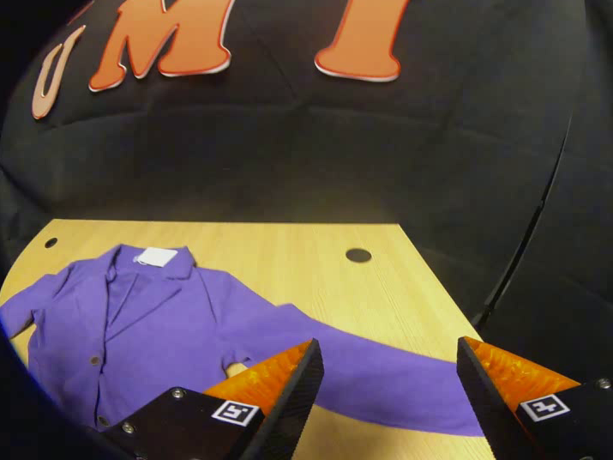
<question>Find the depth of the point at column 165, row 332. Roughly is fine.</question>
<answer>Roughly 35cm.</answer>
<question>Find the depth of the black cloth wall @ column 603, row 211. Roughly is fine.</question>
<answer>Roughly 38cm.</answer>
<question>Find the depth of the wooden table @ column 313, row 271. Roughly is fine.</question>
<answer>Roughly 52cm.</answer>
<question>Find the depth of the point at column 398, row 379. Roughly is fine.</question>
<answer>Roughly 29cm.</answer>
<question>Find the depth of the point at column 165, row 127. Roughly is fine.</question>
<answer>Roughly 49cm.</answer>
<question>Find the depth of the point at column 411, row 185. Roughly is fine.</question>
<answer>Roughly 61cm.</answer>
